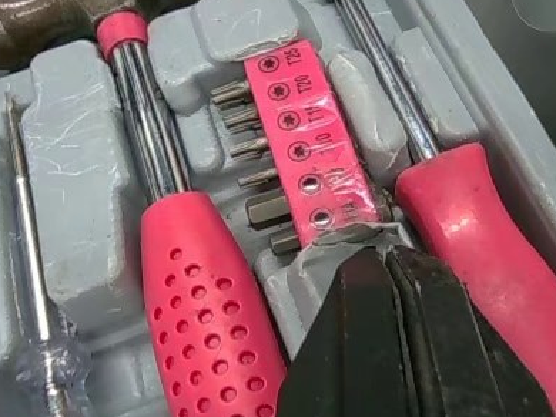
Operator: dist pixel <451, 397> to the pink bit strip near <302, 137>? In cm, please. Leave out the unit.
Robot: 6
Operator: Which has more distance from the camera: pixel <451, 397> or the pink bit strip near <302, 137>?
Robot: pink bit strip near <302, 137>
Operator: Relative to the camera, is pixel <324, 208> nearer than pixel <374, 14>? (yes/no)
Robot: Yes.
